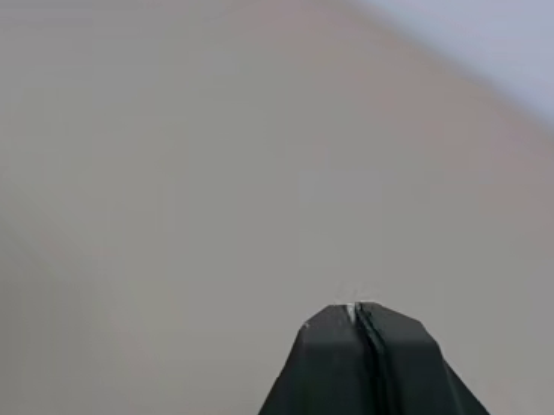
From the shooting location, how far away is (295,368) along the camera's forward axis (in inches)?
2.83

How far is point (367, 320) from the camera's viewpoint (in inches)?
3.41

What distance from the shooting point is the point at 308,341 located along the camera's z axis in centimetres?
7.7

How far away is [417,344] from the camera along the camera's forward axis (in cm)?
7.4

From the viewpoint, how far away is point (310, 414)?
0.210ft

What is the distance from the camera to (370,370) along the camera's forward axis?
7.2 cm

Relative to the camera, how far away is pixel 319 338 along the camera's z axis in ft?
0.257
